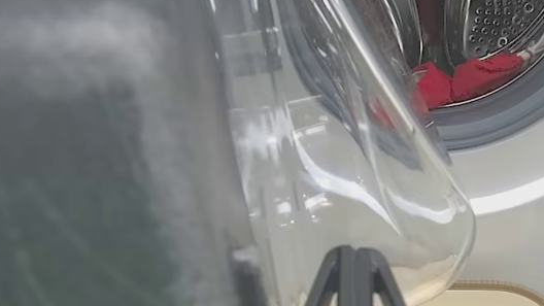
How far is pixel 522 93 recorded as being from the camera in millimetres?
469

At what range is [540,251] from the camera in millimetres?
510

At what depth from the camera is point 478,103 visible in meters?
0.487

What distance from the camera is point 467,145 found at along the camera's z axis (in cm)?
47.8

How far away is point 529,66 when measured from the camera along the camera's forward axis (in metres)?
0.487

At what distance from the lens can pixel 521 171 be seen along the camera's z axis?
1.566 feet

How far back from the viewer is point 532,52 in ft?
1.621

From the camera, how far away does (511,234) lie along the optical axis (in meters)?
0.503
